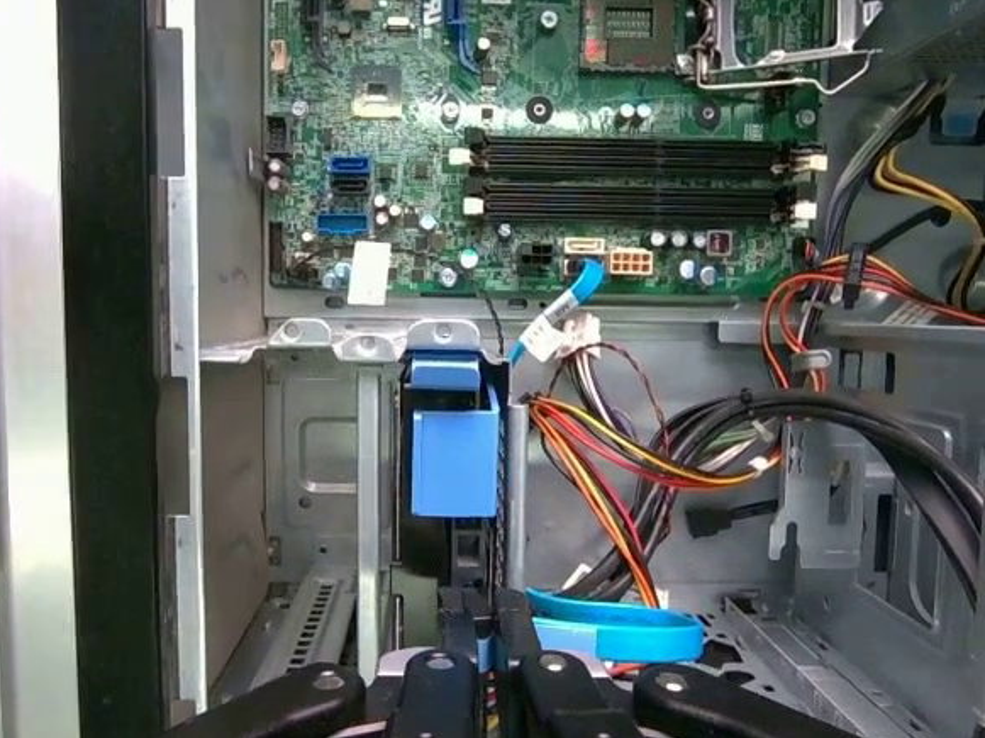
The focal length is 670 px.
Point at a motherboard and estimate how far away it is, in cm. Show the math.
Pixel: (494, 112)
Edges: (266, 116), (817, 122)
Apparent size = sqrt((817 - 266)^2 + (122 - 116)^2) = 551 px
True size ≈ 24.0 cm
Depth = focal length * true size / apparent size = 670 * 24.0 / 551 = 29.2 cm
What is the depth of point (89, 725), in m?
0.150
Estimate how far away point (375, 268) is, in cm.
23.9
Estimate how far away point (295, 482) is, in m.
0.319
